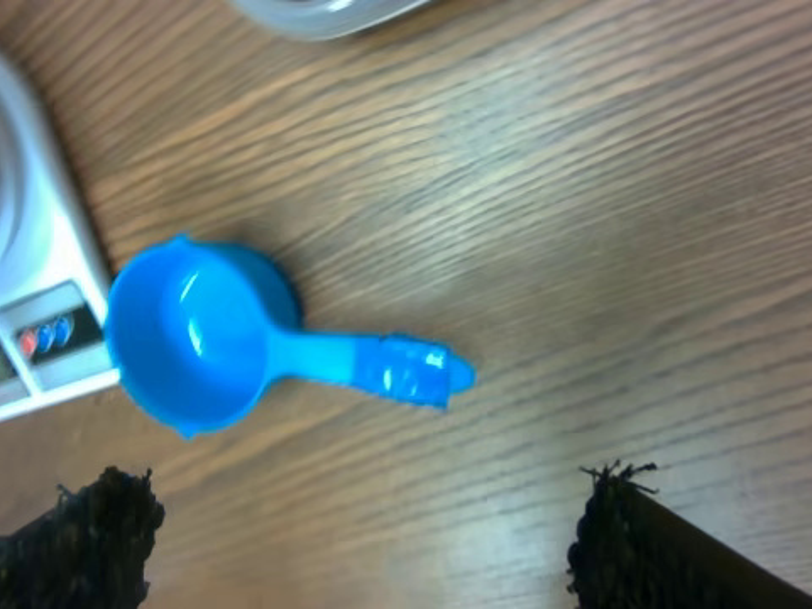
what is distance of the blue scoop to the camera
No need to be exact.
Depth: 290 millimeters.
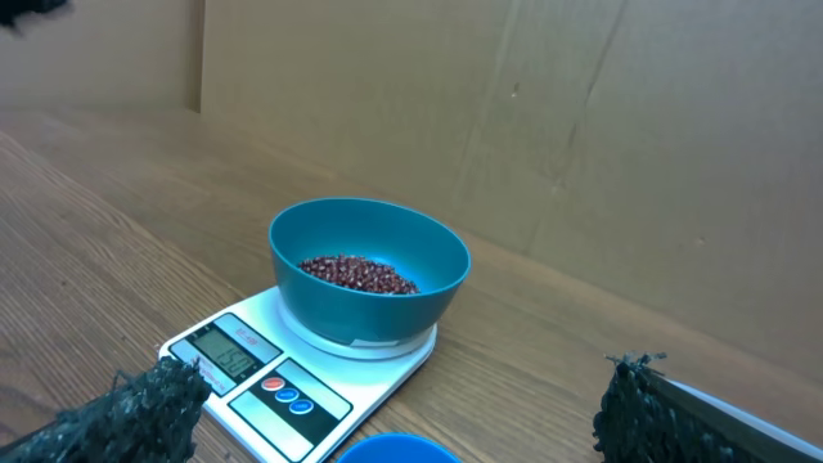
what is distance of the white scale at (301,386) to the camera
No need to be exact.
Depth: 300 millimeters.
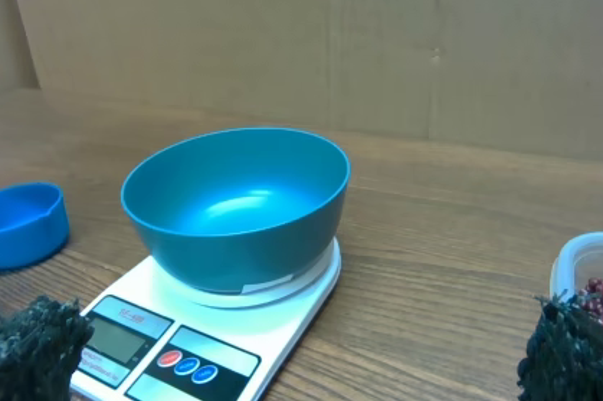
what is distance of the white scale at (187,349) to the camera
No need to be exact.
Depth: 302 millimeters.
